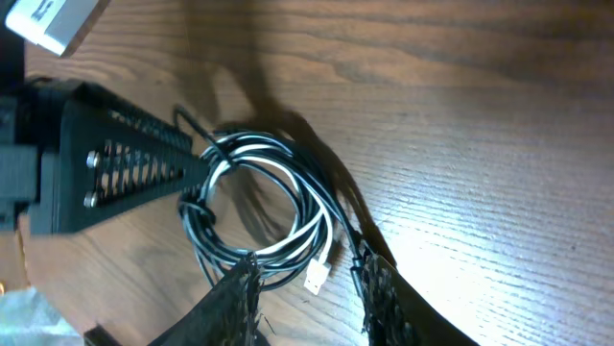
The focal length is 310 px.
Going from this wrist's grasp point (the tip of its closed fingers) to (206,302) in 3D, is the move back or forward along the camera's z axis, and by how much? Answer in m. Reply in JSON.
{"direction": "back", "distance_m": 0.023}

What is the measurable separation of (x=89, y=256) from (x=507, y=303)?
547mm

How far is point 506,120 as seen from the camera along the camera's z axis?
0.495 ft

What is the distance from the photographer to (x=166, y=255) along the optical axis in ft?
1.144

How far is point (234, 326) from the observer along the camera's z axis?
79 mm

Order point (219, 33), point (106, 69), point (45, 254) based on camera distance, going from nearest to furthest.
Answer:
point (219, 33) < point (106, 69) < point (45, 254)

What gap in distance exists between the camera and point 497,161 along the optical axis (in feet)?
0.510

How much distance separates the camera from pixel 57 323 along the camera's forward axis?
30.95 inches

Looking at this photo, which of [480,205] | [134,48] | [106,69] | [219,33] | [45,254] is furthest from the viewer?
[45,254]

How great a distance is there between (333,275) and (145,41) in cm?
29.0

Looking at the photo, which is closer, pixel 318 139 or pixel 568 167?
pixel 568 167

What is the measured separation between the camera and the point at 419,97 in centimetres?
17.3

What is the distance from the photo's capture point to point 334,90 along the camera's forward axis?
20.1cm

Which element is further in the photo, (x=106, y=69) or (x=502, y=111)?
(x=106, y=69)

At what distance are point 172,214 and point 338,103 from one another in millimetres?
225

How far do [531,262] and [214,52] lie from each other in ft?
0.852

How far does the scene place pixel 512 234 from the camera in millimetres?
156

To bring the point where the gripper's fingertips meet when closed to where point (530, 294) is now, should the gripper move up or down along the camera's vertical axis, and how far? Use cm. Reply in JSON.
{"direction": "down", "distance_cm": 2.7}

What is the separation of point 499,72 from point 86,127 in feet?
0.648

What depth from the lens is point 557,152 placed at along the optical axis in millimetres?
141

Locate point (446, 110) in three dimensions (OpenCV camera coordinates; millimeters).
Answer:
(76, -33, 165)

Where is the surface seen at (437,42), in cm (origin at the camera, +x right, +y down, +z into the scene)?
(7.1, -6.8, 16.3)

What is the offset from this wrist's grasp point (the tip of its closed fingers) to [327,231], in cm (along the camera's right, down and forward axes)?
(1.6, 0.5, 11.4)

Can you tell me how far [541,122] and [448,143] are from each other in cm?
4.1

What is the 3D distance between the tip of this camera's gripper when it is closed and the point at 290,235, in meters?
0.120

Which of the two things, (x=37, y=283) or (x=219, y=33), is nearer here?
(x=219, y=33)

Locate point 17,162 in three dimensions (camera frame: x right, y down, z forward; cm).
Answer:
(-12.5, -0.4, 13.4)
